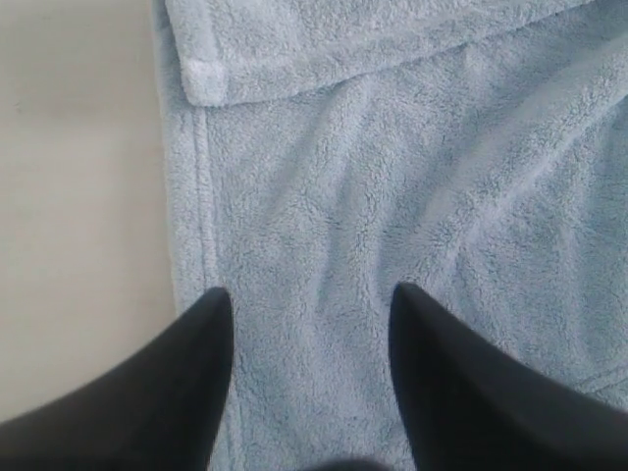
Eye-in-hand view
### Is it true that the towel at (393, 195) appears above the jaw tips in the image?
yes

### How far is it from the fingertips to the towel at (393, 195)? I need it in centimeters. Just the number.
14.9

